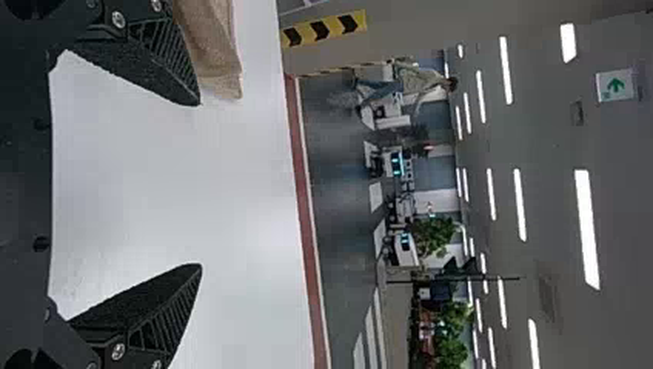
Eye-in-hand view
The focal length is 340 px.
Question: Less than 4200 mm between the lens and the point at (x=427, y=206)?
Answer: Nope.

Question: How far is the point at (x=564, y=93) from where the picture was taken in millimetres? Number only.
Answer: 3797

Question: Guess how far the point at (x=550, y=194) is from the lens. Measure in millimetres. Number only.
Answer: 4546

Question: Find the depth of the point at (x=242, y=265). Measure in millimetres. Number only.
Answer: 406

Question: Taking depth into account, what's the distance between the point at (x=427, y=206) and the point at (x=242, y=265) in millimetres? Number only.
Answer: 8573

Question: Depth of the point at (x=199, y=251) from the viewer in millimetres? Number only.
Answer: 330

Question: What's the camera depth reading for the point at (x=213, y=228) in millimetres? Number only.
Answer: 357

Question: What's the spatial distance between the point at (x=564, y=93) and the point at (x=199, y=251) in millimetres? Number only.
Answer: 4592

